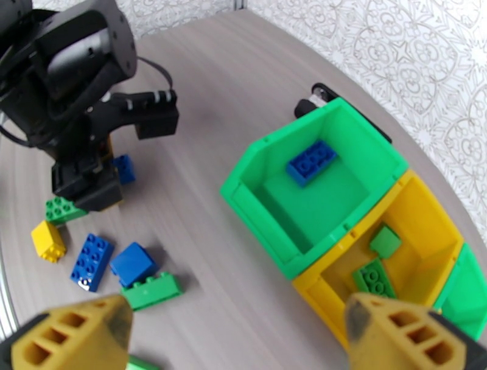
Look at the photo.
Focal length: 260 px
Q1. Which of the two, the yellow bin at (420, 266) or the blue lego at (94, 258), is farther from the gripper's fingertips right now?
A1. The yellow bin

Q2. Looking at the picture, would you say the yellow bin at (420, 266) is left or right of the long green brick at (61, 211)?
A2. Right

